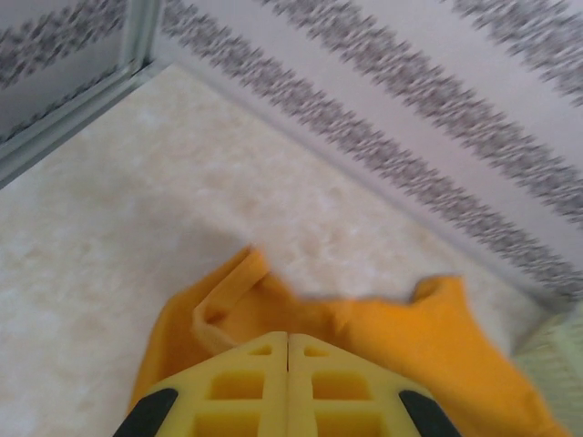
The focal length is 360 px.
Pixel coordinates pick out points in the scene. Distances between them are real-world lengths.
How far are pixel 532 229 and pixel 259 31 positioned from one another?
0.584m

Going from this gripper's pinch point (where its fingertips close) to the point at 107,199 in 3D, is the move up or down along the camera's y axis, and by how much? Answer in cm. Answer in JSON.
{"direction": "up", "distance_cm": 6.1}

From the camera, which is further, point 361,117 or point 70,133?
point 361,117

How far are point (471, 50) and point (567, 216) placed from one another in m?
0.342

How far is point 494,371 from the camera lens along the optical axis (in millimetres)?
529

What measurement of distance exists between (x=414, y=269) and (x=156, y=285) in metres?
0.427

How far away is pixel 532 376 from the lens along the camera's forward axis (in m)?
0.587

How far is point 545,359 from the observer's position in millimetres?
563

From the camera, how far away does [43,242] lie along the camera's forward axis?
1.221 feet

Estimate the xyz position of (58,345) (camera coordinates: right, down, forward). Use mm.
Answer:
(-211, 116, 330)

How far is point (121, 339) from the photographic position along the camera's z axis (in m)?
0.357

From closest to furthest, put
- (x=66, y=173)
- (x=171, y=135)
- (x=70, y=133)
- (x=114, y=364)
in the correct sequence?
1. (x=114, y=364)
2. (x=66, y=173)
3. (x=70, y=133)
4. (x=171, y=135)

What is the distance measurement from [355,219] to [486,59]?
0.299 metres

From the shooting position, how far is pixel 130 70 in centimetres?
59.3

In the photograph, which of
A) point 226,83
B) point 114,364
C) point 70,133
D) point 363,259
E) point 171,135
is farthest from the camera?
point 226,83

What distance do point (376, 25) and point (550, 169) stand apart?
35.6 cm

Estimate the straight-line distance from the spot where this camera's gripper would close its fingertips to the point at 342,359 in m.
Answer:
0.021

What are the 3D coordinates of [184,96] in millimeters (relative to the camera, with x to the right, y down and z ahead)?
(-166, -205, 587)

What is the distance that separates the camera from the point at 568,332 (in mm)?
692

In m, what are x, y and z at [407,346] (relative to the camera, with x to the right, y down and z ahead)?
(0.170, 0.173, 0.495)

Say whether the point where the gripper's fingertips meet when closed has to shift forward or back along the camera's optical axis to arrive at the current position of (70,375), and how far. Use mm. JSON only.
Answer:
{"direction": "forward", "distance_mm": 228}

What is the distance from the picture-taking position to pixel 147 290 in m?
0.394

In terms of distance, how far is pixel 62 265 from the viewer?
1.209 ft

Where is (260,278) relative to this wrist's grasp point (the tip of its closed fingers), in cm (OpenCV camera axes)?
(-3.2, 3.4, 34.2)

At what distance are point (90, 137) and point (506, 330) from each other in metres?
0.748

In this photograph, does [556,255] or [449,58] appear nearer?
[449,58]

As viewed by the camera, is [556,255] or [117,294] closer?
[117,294]
